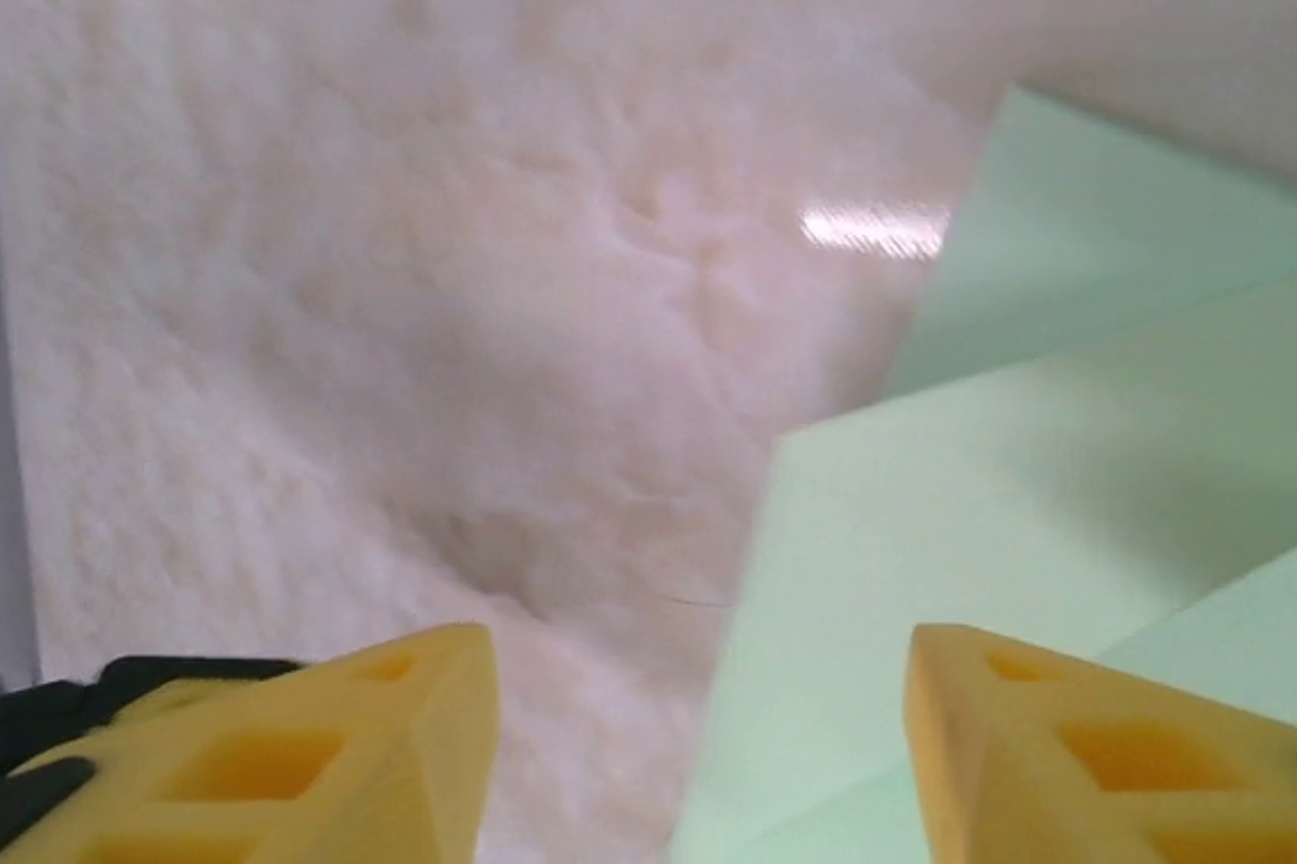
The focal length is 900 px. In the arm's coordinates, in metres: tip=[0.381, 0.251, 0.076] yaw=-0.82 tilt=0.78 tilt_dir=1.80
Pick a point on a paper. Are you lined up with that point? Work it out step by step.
Paper: at (1054, 500)
Going straight down, the gripper lands at: (985, 508)
Gap right in the image ≈ 0.012 m
Gap up in the image ≈ 0.004 m
Image right, in the arm's axes = (cos(yaw), sin(yaw)) = (cos(-0.82), sin(-0.82)) = (0.682, -0.731)
Image up, in the arm's axes = (-sin(yaw), cos(yaw)) = (0.731, 0.682)
Move = gap right · image right + gap up · image up = 0.012 · (0.682, -0.731) + 0.004 · (0.731, 0.682) = (0.011, -0.006) m
Goal = tip + move = (0.381, 0.251) + (0.011, -0.006) = (0.392, 0.245) m
Length of the move = √(0.011² + (-0.006)²) = 0.013 m
Lined up (within 0.02 m)? 0.013 < 0.02, so yes
